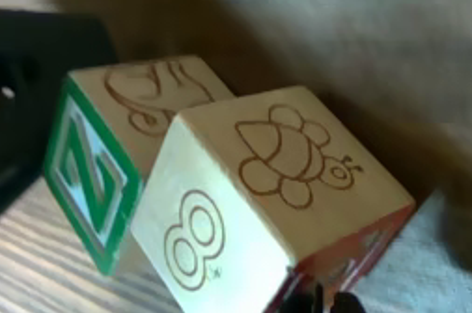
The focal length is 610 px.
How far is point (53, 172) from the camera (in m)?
0.12
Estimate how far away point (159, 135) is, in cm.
10.9
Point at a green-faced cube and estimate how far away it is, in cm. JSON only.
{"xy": [124, 99], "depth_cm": 11.2}
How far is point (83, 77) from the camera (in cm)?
11.1
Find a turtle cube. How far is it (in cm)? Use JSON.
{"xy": [273, 215], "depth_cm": 8.6}
